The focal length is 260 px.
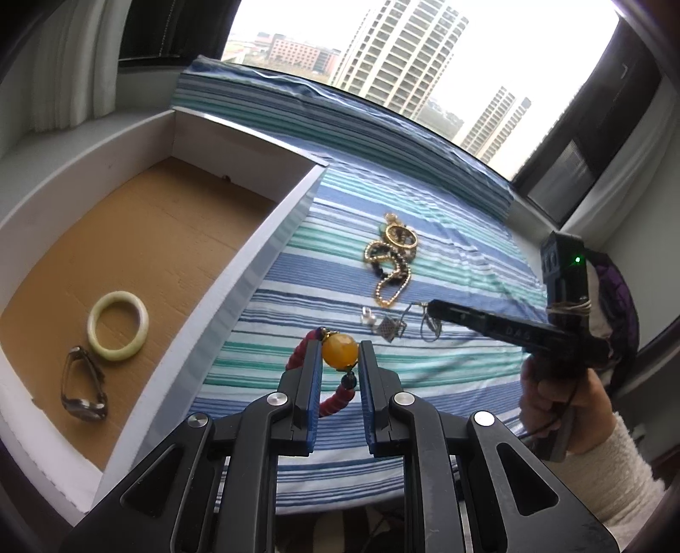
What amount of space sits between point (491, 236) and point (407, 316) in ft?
1.660

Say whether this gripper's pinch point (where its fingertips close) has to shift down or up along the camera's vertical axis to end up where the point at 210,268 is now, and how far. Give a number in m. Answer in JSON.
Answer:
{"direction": "up", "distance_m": 0.049}

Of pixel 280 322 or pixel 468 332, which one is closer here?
pixel 280 322

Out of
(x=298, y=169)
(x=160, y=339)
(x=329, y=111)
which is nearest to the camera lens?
(x=160, y=339)

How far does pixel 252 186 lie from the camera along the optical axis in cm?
35.4

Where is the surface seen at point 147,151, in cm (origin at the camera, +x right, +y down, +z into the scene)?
(-28.6, -19.5, 28.3)

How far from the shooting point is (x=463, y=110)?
65.0 cm

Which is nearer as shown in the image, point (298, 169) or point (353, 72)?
point (298, 169)

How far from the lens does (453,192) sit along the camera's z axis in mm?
701

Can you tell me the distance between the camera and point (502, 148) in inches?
29.24

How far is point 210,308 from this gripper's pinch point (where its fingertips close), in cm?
8.4

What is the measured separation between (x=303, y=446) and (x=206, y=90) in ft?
2.168

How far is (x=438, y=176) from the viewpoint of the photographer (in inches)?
26.19

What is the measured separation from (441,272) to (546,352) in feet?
0.997

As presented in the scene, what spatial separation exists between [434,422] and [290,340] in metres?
0.206

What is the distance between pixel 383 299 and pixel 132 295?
0.964ft

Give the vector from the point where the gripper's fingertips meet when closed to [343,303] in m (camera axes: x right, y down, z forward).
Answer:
(0.007, -0.009, 0.179)

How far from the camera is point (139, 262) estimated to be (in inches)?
8.86

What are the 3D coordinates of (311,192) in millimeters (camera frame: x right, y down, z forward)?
(-32, -107, 306)

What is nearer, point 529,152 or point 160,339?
point 160,339

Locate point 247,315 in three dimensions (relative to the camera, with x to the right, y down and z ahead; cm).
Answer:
(-8.9, 3.4, 25.1)

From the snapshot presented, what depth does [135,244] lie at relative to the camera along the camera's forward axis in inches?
9.19

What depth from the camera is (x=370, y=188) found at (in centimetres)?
51.1

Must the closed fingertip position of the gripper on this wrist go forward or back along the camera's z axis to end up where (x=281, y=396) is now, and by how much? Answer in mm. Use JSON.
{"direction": "back", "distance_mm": 55}

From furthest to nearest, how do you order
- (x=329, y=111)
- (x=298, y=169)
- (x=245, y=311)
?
(x=329, y=111)
(x=298, y=169)
(x=245, y=311)

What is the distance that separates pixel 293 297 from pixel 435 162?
58.7cm

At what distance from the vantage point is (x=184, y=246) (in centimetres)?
26.2
